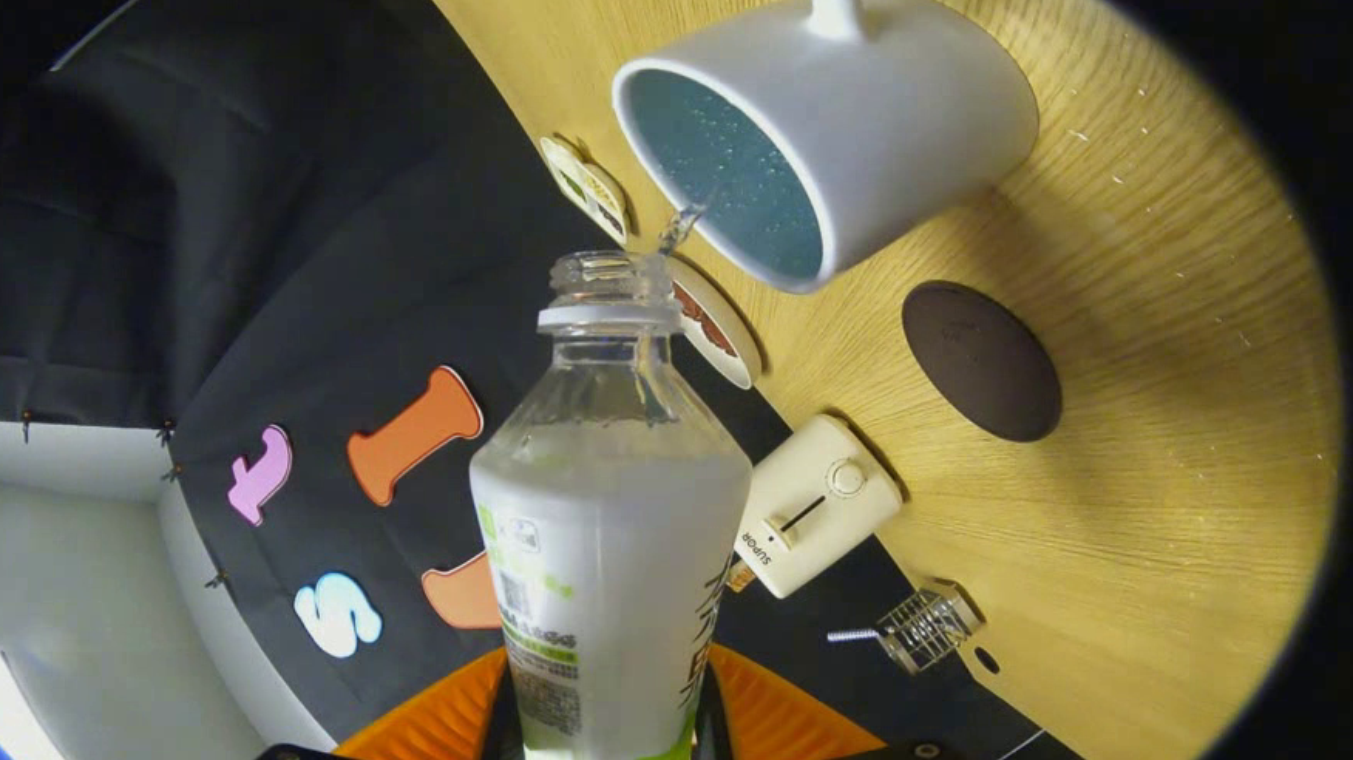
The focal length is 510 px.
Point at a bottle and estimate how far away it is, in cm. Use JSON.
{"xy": [613, 468], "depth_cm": 8.3}
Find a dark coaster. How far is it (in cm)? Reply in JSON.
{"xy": [976, 349], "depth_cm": 18.0}
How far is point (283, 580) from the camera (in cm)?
92.7
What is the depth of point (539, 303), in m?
0.785
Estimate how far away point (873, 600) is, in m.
0.626
